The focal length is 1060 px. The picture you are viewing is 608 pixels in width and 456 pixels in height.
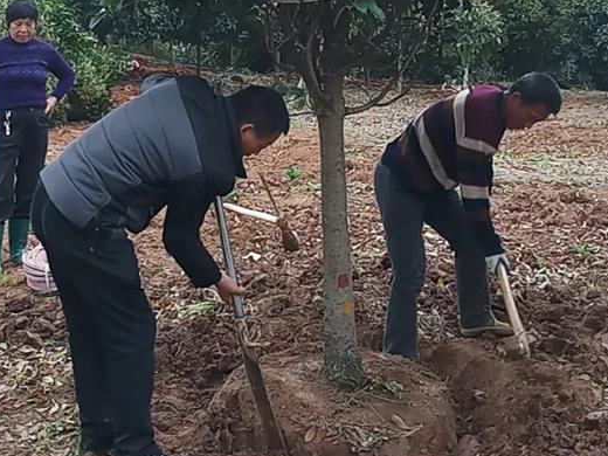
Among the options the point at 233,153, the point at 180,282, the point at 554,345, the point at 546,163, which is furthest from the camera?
the point at 546,163

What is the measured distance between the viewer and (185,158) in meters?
3.29

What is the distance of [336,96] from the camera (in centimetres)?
385

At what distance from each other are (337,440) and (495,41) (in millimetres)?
1687

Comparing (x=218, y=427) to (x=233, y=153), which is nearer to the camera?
(x=233, y=153)

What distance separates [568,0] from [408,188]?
491 inches

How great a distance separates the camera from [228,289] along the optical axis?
3.66 metres

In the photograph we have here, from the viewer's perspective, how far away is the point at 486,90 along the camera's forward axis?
14.1ft

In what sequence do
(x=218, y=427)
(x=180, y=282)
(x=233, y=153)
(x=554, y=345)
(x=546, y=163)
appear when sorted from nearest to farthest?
(x=233, y=153) → (x=218, y=427) → (x=554, y=345) → (x=180, y=282) → (x=546, y=163)

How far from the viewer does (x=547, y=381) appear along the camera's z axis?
14.3 feet

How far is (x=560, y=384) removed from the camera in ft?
14.2

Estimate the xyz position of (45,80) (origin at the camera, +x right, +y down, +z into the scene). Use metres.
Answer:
(-1.59, -0.91, 6.50)

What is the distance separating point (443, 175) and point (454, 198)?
211 mm

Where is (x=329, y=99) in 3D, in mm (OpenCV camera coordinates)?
(91, -465, 3834)

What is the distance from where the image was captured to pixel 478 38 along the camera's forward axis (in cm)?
413

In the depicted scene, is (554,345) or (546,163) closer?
(554,345)

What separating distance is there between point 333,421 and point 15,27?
11.7 ft

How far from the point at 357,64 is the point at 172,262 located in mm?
2938

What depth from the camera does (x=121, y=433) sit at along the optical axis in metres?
3.63

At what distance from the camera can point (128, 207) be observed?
135 inches

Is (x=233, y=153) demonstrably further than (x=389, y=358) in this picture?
No

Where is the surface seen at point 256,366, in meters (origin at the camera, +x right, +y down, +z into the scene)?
(-0.17, 0.50, 3.83)

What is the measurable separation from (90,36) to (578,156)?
6001 millimetres
